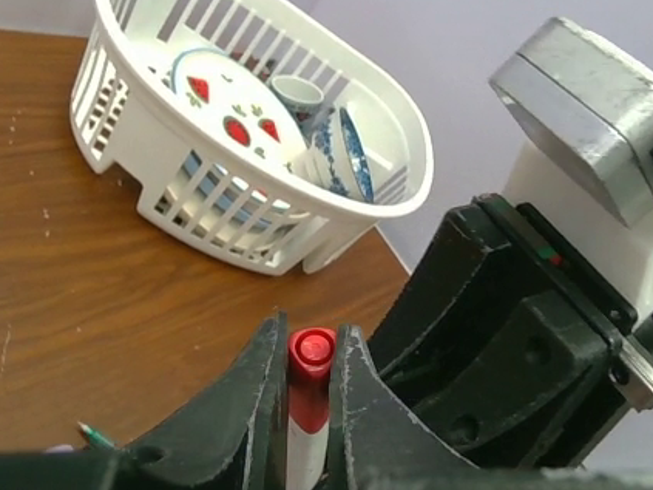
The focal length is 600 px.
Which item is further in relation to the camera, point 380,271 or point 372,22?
point 372,22

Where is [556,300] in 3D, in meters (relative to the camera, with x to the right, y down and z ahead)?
(0.061, 0.015, 0.158)

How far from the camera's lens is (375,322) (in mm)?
740

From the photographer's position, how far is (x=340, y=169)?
2.128 ft

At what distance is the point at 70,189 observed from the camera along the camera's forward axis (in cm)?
58.3

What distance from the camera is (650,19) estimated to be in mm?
661

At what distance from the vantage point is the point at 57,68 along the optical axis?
0.671 m

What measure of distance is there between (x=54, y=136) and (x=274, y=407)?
0.587 metres

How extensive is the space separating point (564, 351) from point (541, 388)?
0.042 ft

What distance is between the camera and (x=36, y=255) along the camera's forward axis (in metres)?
0.520

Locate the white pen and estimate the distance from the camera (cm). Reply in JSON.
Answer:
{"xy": [301, 458], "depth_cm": 16.6}

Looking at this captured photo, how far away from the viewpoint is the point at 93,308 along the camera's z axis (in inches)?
20.56

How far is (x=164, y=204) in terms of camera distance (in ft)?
1.954

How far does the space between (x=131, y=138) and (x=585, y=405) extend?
1.551 feet

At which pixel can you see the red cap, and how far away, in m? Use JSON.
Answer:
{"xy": [311, 354], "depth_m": 0.137}

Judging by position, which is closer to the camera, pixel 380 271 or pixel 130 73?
pixel 130 73

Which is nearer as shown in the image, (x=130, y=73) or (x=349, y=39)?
(x=130, y=73)

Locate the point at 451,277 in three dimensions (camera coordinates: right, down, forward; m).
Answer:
(0.037, 0.010, 0.178)

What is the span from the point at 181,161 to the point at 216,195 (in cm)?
4.5
